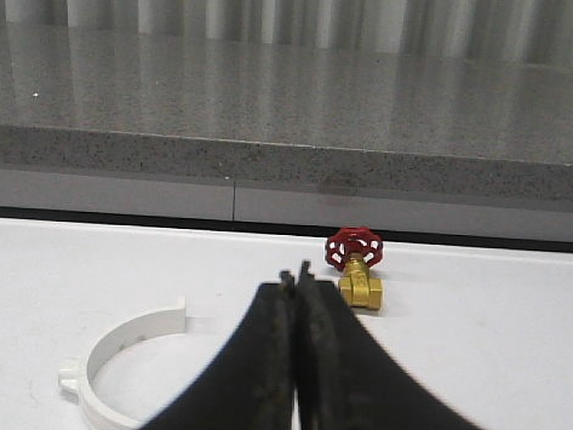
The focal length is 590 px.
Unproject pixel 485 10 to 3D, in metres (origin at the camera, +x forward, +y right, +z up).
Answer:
(1.109, 0.376, 0.388)

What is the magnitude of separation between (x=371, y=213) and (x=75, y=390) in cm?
32.7

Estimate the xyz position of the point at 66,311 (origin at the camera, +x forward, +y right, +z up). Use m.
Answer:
(0.463, -0.169, -0.074)

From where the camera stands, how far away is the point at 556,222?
1.955 ft

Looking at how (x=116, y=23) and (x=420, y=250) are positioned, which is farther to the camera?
(x=116, y=23)

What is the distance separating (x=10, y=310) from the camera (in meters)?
0.460

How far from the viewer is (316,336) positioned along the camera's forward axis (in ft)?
0.327

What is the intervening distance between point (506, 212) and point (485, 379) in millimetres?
221

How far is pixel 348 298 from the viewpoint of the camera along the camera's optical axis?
1.580 feet

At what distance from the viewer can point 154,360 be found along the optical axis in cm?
42.1

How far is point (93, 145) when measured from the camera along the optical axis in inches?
22.13

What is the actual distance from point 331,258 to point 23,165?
0.307 m

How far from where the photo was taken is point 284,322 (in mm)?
108

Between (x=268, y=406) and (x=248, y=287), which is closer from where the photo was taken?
(x=268, y=406)

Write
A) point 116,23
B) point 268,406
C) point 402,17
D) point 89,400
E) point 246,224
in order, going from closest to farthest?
point 268,406 < point 89,400 < point 246,224 < point 402,17 < point 116,23

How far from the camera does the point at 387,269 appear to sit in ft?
1.814

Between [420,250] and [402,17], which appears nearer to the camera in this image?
[420,250]

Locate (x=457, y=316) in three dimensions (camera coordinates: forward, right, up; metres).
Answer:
(0.490, 0.139, -0.083)

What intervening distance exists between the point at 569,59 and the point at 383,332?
2.945 ft

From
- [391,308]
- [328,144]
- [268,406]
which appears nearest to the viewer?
[268,406]

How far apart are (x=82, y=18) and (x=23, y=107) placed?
589 millimetres

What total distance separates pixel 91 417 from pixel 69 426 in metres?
0.016

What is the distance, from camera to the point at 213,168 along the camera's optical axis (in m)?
0.570
